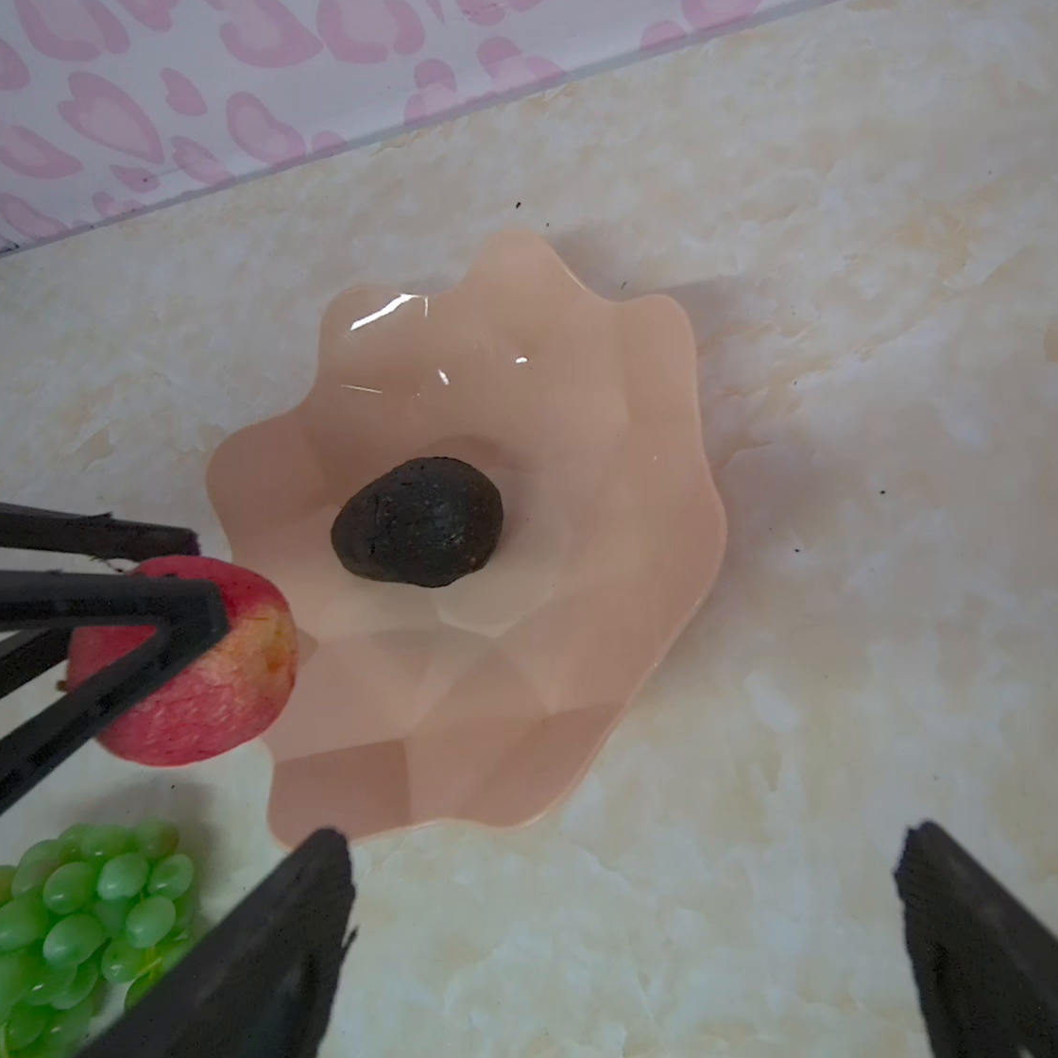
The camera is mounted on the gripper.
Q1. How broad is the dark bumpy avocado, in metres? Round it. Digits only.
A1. 0.05

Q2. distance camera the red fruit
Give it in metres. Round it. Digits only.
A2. 0.17

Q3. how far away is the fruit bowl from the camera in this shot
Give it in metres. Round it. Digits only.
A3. 0.28

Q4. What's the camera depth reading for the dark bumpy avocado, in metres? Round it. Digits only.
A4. 0.27

